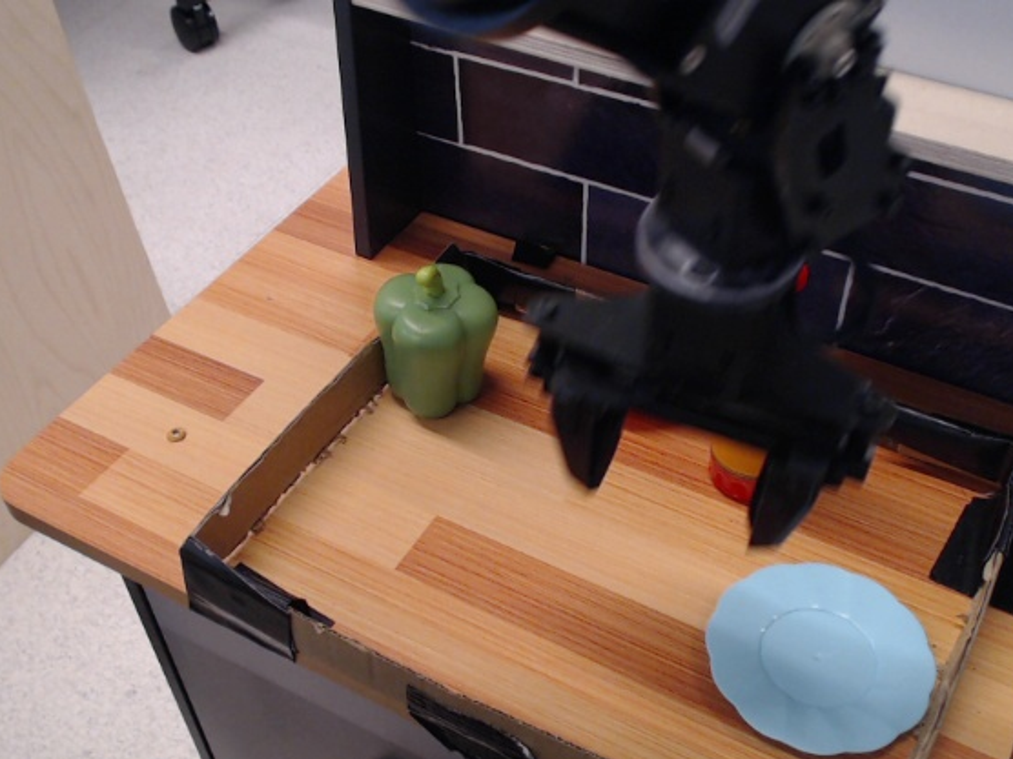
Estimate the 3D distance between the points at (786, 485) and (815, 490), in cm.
0.8
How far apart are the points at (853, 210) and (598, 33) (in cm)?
9.1
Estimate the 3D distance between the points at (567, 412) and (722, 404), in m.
0.048
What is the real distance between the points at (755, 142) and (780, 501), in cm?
11.6
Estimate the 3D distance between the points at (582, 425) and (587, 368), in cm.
1.8
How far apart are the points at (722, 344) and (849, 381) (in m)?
0.042
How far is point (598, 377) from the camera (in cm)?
32.0
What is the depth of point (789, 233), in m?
0.234
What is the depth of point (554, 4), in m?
0.150
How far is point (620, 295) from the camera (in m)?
0.313
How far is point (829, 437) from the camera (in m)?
0.296
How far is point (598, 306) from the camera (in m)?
0.311
